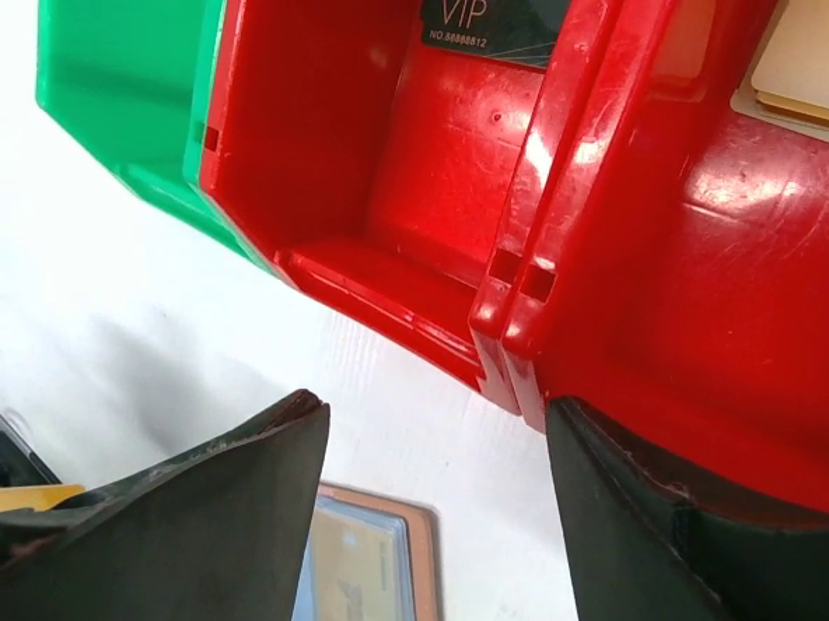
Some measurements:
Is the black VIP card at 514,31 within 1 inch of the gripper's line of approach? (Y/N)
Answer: N
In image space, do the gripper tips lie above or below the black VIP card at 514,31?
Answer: below
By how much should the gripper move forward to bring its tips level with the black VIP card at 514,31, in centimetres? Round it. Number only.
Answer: 12
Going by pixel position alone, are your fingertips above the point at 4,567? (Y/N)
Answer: Y
